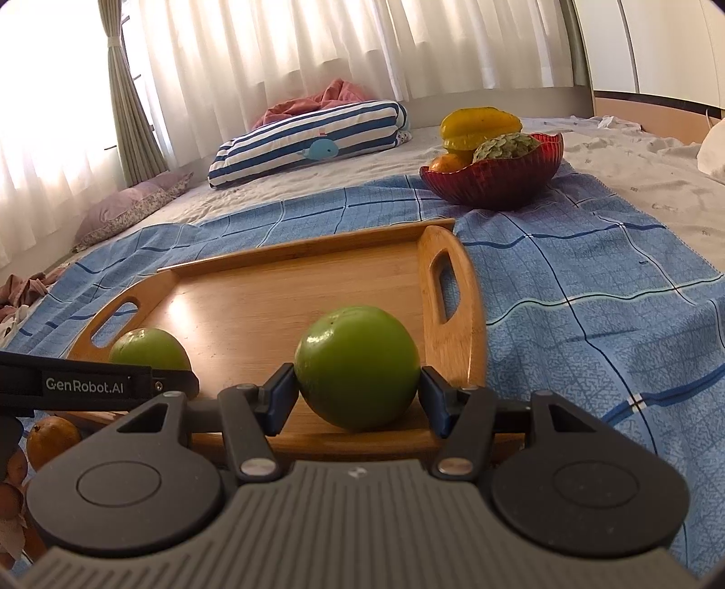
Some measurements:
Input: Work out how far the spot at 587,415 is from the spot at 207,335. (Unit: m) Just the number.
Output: 0.277
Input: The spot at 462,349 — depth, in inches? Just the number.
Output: 6.5
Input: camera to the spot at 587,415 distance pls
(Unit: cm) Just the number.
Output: 6.7
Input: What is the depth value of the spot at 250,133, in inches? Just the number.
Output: 43.6
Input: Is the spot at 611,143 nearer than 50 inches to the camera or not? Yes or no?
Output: Yes
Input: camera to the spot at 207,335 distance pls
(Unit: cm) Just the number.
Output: 27.0
